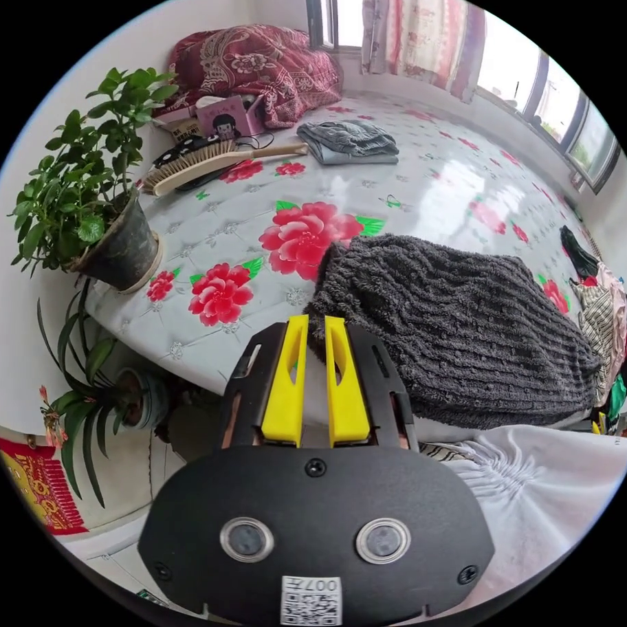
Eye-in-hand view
Between the surface at (205, 184) and the surface at (147, 283), the one that lies farther from the camera is the surface at (205, 184).
Between the surface at (470, 255) and the surface at (256, 471), the one that lies farther from the camera is the surface at (470, 255).
Between the surface at (414, 300) and the surface at (249, 406), the one that lies farther from the camera is the surface at (414, 300).
From the lens, the surface at (278, 441) is about 2.4 in away.
The actual distance between the surface at (249, 406) and the surface at (278, 441) is close to 0.7 in.
From the surface at (414, 300) to the surface at (256, 471) it is 11.1 in.
The 3D distance between the surface at (470, 255) and the surface at (205, 184) comes to 27.1 in.
